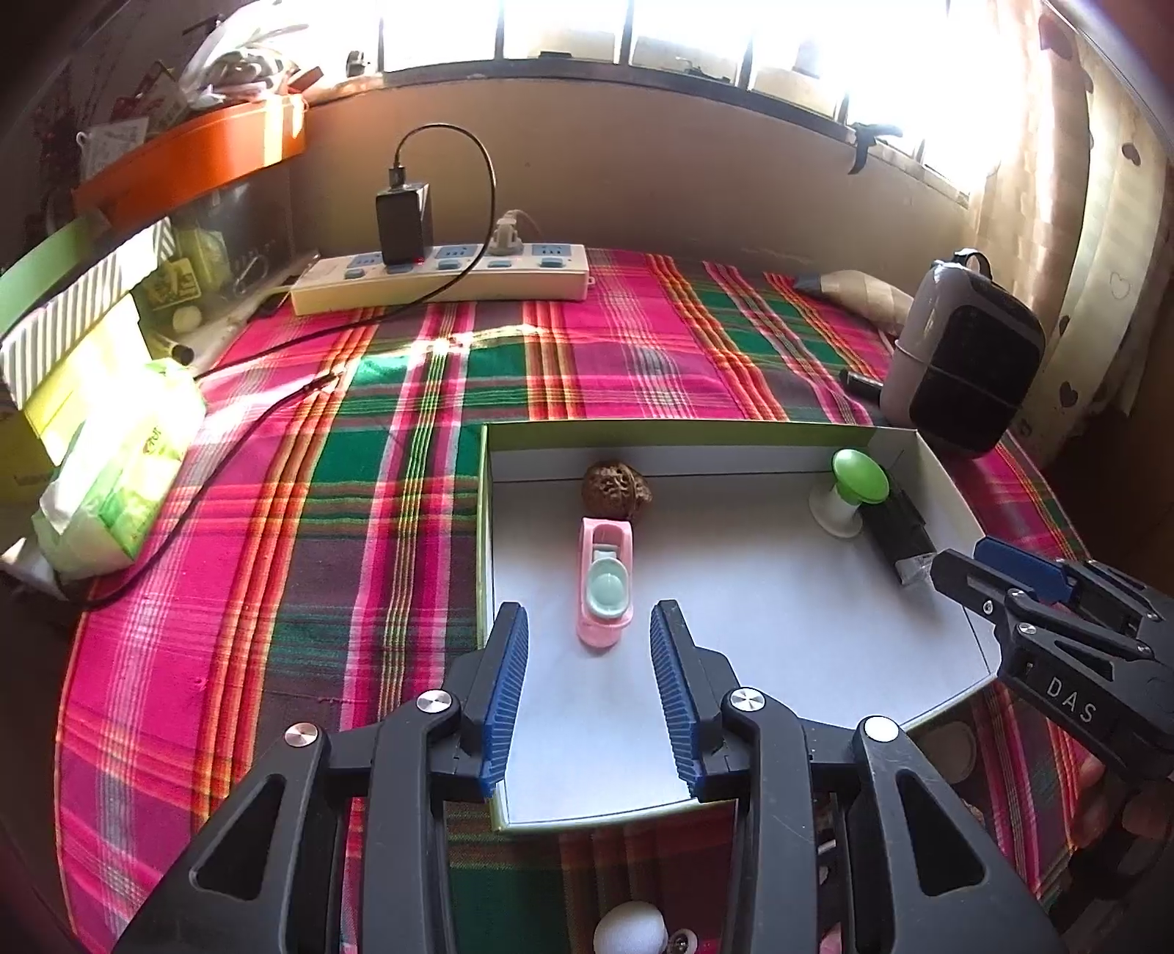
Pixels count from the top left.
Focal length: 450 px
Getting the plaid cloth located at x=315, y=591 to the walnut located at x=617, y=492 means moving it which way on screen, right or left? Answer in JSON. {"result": "right"}
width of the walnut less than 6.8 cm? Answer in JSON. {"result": true}
